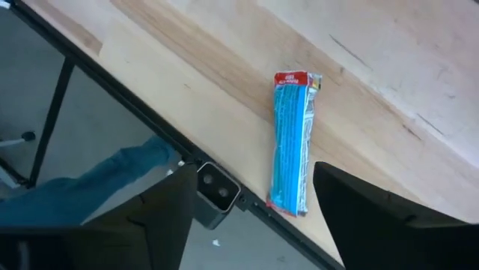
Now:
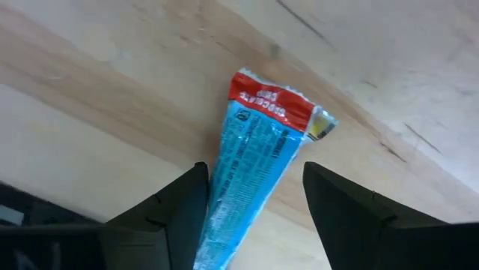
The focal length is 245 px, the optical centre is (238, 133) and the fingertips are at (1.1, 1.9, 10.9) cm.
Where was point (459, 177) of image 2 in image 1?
[463, 155]
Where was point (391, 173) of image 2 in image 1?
[412, 147]
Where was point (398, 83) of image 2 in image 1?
[409, 88]
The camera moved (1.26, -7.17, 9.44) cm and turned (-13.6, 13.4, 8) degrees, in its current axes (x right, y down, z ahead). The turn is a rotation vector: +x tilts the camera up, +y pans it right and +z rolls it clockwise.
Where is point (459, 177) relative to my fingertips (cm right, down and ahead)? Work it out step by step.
In image 1: (463, 155)
Lens distortion: small
Corrected for the turn = (463, 155) rotated by (13.6, -13.4, -8) degrees = (375, 74)
Disparity in y = 74 - 177 = -103 px
Pixels from centre = 74 - 133 = -59 px
Depth = (focal length × move down - pixels from centre × move ahead) / disparity = (245 × (-7.17) - (-59) × 9.44) / (-103) = (-1756.65 - (-556.96)) / (-103) = -1199.69 / (-103) = 11.6 cm
Right of the camera = (x - centre x) × depth / focal length = (459 - 238) × 11.6 / 245 = 10.5 cm
Down from the camera = (y - centre y) × depth / focal length = (177 - 133) × 11.6 / 245 = 2.1 cm
Offset = (right, down, depth) - fingertips = (10.5, 2.1, 11.6) - (1.1, 1.9, 10.9) = (9.4, 0.2, 0.7) cm
Between the fingers? no
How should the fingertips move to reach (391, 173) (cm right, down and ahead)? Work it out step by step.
In image 1: (412, 147)
Lens distortion: small
Corrected for the turn = (412, 147) rotated by (13.6, -13.4, -8) degrees = (336, 72)
Disparity in y = 72 - 173 = -101 px
Pixels from centre = 72 - 133 = -61 px
Depth = (focal length × move down - pixels from centre × move ahead) / disparity = (245 × (-7.17) - (-61) × 9.44) / (-101) = (-1756.65 - (-575.84)) / (-101) = -1180.81 / (-101) = 11.7 cm
Right of the camera = (x - centre x) × depth / focal length = (391 - 238) × 11.7 / 245 = 7.3 cm
Down from the camera = (y - centre y) × depth / focal length = (173 - 133) × 11.7 / 245 = 1.9 cm
Offset = (right, down, depth) - fingertips = (7.3, 1.9, 11.7) - (1.1, 1.9, 10.9) = (6.2, 0.0, 0.8) cm
Between the fingers? no
